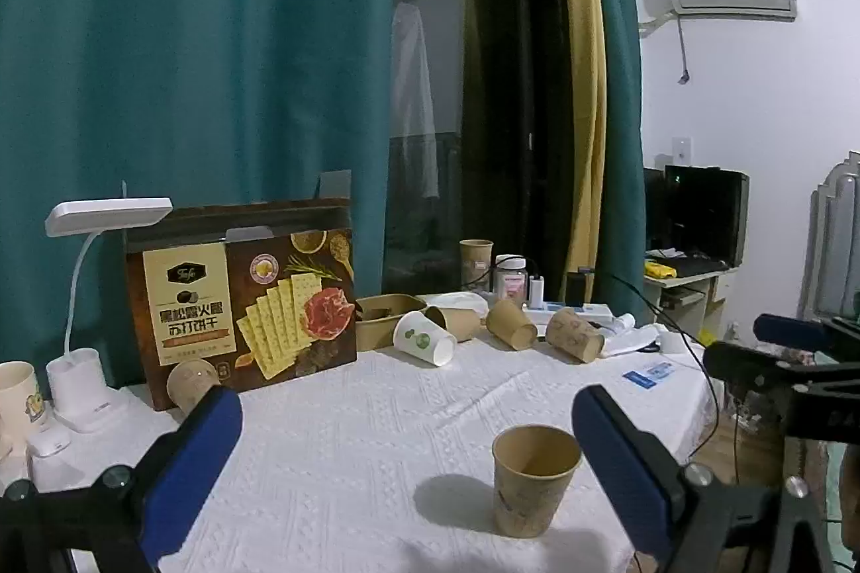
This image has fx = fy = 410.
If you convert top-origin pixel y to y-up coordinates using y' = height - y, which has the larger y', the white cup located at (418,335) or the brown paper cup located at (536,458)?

The white cup.

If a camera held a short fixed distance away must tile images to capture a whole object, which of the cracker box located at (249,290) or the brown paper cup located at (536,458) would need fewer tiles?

The brown paper cup.

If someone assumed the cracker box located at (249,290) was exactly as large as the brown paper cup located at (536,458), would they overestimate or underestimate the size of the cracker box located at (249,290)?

Underestimate.

